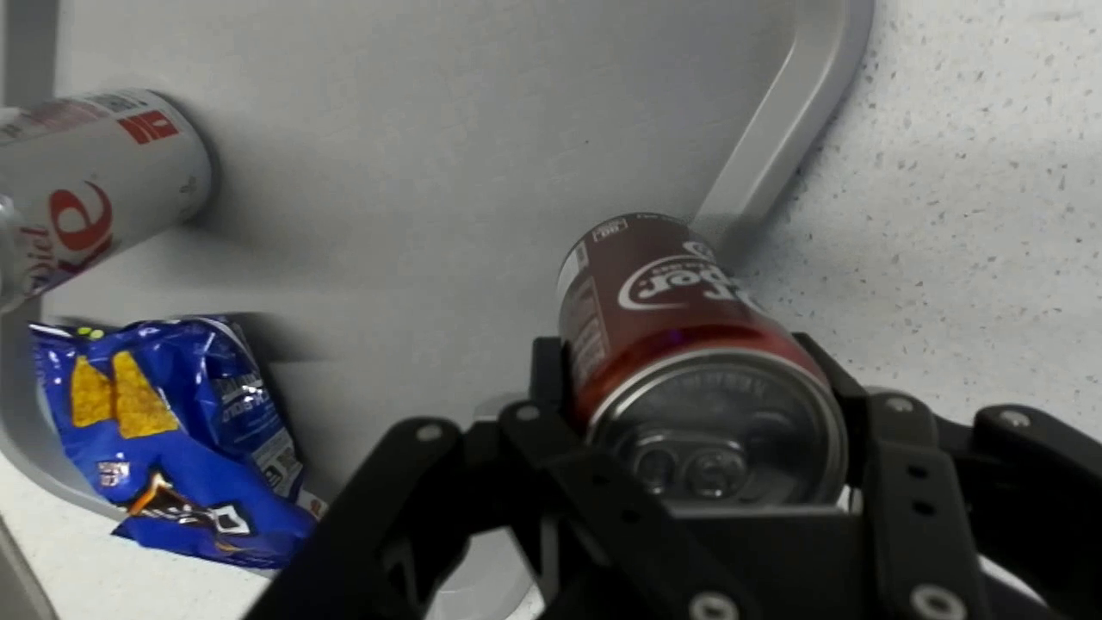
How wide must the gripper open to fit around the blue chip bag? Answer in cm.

Close to 10.3cm.

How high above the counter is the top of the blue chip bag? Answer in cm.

It reaches 5.7cm.

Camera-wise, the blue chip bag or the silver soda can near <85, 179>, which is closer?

The silver soda can is closest.

